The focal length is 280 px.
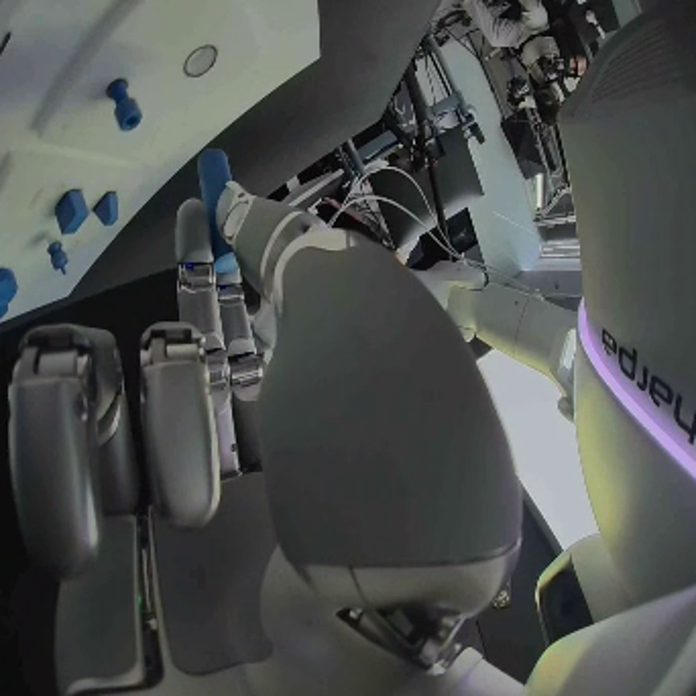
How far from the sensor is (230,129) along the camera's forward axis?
0.706ft

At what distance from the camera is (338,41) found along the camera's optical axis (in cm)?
19.3

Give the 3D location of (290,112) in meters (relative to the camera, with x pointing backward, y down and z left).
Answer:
(-0.271, -0.222, 0.060)

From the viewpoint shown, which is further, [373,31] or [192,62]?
[373,31]

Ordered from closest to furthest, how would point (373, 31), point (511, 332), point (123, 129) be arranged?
point (123, 129) < point (373, 31) < point (511, 332)

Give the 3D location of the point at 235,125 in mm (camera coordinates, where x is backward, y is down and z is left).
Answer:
(-214, -174, 104)

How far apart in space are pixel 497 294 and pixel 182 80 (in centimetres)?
50.7

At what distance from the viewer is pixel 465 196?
1.460 meters

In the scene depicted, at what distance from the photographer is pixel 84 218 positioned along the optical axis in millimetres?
115

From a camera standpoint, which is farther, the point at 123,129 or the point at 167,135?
the point at 167,135

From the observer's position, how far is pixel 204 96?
0.138 m

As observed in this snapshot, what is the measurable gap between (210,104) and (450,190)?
5.165ft

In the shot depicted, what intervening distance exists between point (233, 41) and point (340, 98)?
0.260 m

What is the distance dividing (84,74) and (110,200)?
0.108 metres

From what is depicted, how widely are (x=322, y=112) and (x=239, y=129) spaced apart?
159 mm

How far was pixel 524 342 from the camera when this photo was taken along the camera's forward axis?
1.375 ft

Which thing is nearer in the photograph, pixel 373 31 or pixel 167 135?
pixel 167 135

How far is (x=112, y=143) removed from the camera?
10.5 cm

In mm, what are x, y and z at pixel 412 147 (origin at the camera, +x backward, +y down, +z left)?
(-747, -477, -216)

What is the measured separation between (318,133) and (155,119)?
337 millimetres

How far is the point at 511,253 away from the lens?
3.325m

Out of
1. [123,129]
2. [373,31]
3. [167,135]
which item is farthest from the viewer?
[373,31]

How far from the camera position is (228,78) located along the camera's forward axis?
139 millimetres
